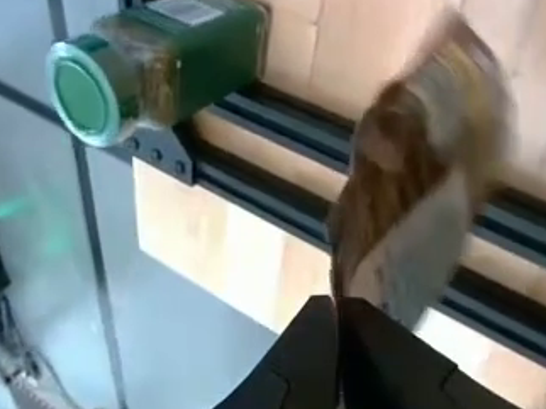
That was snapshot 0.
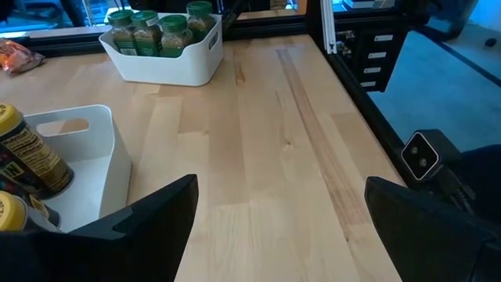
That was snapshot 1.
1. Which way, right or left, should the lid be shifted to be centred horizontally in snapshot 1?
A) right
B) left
A
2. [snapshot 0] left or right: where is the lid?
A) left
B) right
A
